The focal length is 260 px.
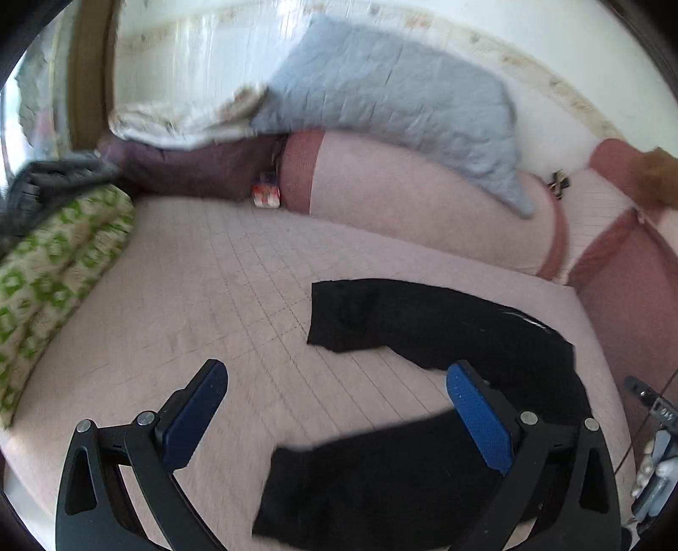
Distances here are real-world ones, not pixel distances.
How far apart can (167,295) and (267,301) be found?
0.156 m

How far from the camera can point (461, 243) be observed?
551mm

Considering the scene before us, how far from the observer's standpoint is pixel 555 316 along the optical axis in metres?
0.453

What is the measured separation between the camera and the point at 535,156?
1.986ft

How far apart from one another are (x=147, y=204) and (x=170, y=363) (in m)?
0.424

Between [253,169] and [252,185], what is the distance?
36mm

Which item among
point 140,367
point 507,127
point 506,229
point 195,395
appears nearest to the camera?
point 195,395

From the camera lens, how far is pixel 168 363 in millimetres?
257

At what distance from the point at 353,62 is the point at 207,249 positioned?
0.498 meters

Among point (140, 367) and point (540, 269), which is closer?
point (140, 367)

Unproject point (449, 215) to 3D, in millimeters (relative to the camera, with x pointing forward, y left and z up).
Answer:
(527, -248, 155)

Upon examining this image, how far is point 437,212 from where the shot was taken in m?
0.528

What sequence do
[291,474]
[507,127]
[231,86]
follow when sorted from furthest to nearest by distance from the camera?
[231,86]
[507,127]
[291,474]

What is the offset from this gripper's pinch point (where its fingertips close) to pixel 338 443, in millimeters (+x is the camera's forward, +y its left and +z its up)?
(100, -1, -127)

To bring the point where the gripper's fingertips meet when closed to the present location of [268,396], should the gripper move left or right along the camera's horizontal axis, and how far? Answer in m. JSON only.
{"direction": "left", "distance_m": 0.076}

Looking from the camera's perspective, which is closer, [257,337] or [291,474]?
[291,474]

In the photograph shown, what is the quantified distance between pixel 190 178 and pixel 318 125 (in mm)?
301

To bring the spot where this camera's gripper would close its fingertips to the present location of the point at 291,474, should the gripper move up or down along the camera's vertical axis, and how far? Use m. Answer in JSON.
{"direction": "down", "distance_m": 0.146}

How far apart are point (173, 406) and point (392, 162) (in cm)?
55.7

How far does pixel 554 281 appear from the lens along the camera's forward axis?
0.571 meters

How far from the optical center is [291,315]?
1.144ft

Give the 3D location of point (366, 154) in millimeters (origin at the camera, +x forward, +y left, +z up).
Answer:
(505, -62, 278)

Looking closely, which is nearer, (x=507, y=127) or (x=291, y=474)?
(x=291, y=474)

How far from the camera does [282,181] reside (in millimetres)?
553

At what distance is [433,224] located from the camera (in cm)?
54.2

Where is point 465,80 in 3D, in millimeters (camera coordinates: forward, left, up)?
(419, -302, 483)

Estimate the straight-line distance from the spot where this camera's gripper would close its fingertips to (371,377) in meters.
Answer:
0.194
